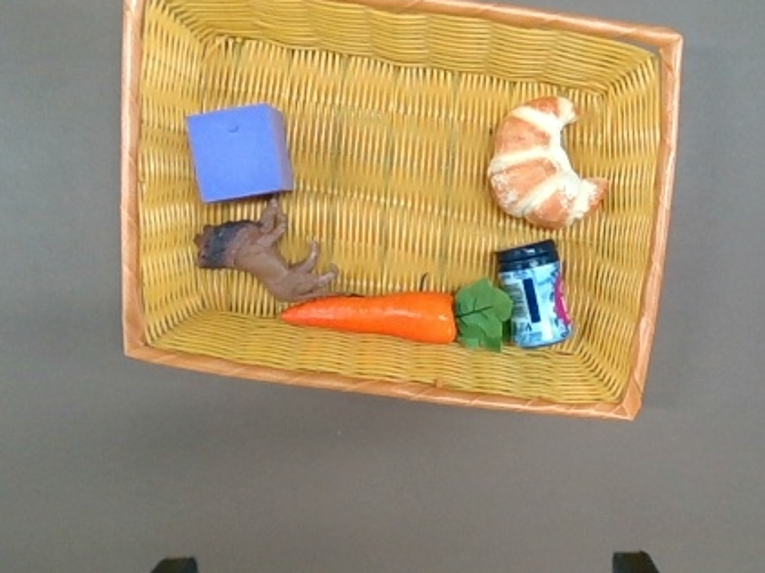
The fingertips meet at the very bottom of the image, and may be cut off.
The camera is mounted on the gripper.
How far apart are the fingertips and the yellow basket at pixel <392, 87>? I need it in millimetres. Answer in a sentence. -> The gap from the gripper tips to the yellow basket at pixel <392, 87> is around 447 mm.
